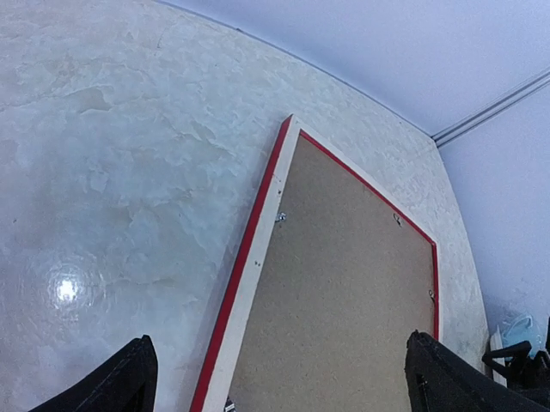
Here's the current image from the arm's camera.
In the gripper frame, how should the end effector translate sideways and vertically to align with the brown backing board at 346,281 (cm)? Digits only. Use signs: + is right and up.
[+7, -11]
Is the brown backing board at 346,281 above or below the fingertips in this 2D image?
above
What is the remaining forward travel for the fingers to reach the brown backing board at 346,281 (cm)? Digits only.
17
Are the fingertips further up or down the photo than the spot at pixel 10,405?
up
